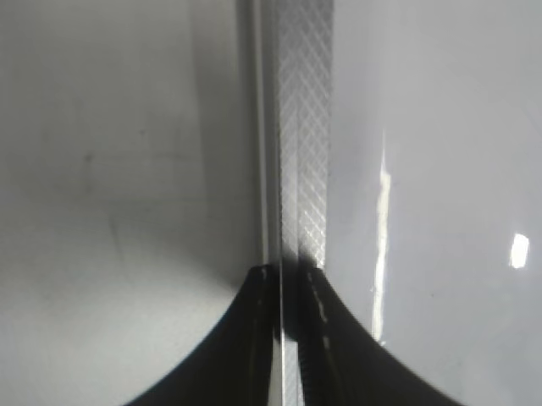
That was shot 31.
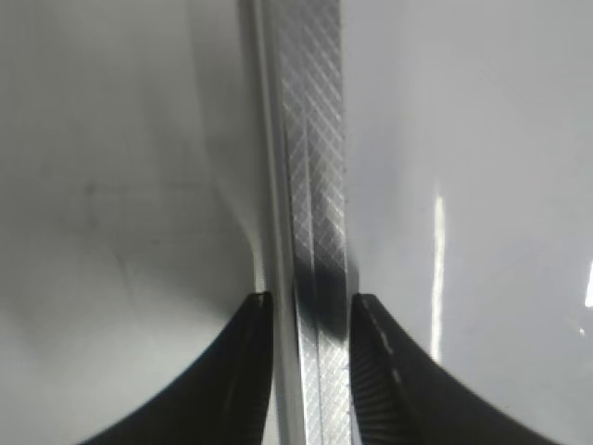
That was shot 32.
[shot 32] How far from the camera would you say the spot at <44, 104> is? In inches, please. About 4.0 inches.
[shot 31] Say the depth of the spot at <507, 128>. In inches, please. About 5.2 inches.
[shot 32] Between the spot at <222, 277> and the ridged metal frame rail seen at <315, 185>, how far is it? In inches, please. About 1.5 inches.
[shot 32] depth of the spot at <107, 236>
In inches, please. About 4.5 inches.
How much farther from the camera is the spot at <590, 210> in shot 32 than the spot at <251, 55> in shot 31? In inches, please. 1.4 inches.
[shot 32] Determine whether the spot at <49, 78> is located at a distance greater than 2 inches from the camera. Yes.
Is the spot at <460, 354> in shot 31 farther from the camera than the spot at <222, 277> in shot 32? Yes.
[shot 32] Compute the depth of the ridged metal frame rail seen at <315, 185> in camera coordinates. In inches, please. About 4.3 inches.
